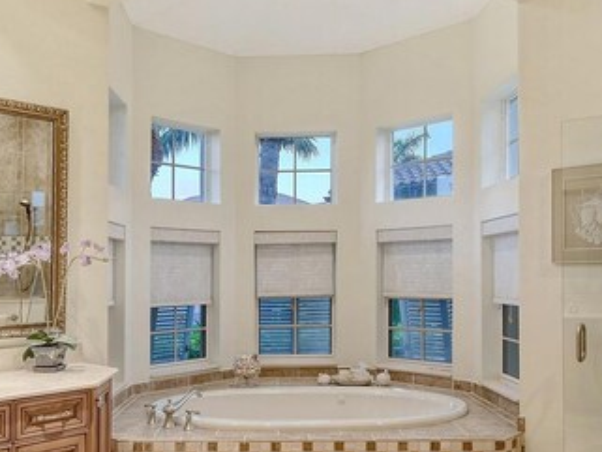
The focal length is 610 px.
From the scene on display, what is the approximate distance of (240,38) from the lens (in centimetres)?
437

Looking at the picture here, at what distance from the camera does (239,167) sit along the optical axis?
4.60 m

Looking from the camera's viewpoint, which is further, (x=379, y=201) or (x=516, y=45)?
(x=379, y=201)

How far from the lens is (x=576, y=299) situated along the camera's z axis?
9.93 feet

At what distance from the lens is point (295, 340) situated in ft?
15.3

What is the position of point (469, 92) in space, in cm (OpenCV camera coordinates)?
(110, -87, 425)

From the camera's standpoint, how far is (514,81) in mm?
3835

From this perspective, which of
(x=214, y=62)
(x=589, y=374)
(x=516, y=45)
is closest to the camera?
(x=589, y=374)

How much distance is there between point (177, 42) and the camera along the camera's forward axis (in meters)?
4.31

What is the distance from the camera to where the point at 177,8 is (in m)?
3.88

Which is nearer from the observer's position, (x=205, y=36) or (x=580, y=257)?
(x=580, y=257)

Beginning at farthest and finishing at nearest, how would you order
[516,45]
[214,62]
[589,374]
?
[214,62] → [516,45] → [589,374]

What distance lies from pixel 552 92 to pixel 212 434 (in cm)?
238

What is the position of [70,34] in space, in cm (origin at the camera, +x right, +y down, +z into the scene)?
(-113, -93, 296)

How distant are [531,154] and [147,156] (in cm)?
237

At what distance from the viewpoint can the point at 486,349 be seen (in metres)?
4.04

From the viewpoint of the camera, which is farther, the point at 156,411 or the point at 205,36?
the point at 205,36

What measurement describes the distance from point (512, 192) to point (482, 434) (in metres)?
1.45

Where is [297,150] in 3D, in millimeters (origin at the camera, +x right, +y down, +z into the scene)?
(-44, -569, 4779)

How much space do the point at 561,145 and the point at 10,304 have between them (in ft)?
8.92

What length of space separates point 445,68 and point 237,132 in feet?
4.99

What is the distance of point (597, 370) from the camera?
2.95 metres

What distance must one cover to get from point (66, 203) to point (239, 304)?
191 cm
